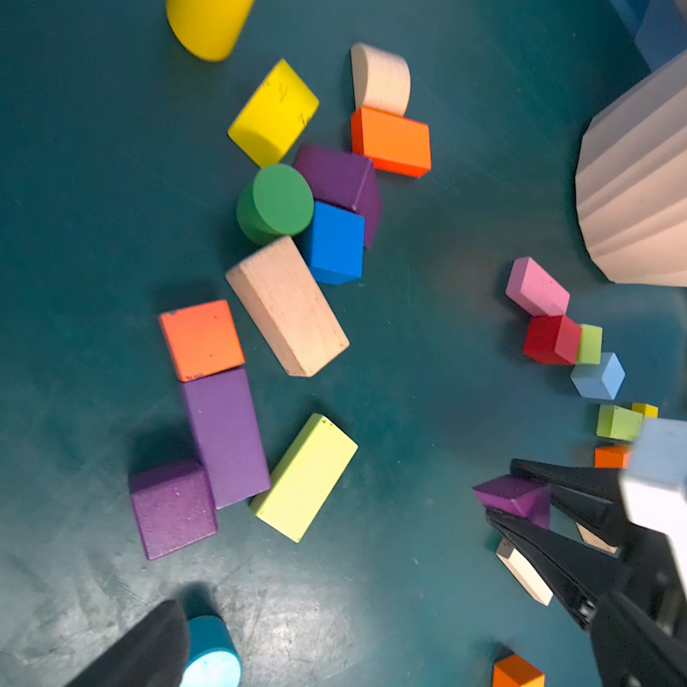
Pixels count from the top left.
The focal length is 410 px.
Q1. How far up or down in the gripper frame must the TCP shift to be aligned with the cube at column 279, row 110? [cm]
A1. Go 10.6 centimetres up.

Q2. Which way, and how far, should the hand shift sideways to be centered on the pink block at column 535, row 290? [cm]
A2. Probably 11.6 centimetres to the right.

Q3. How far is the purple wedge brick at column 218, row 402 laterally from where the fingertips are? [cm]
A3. 8.0 centimetres to the left, roughly.

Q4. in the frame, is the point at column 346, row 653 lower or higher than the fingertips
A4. In the frame, the point at column 346, row 653 appears lower than the fingertips.

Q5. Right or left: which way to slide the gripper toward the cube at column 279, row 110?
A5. The cube at column 279, row 110? left.

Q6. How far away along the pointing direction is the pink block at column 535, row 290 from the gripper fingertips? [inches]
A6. Around 9.8 inches to go.

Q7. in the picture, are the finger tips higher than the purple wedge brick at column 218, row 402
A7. No.

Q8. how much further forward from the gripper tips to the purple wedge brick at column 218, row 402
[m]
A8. 0.107 metres ahead.

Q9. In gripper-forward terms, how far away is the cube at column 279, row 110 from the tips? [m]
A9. Approximately 0.176 metres.

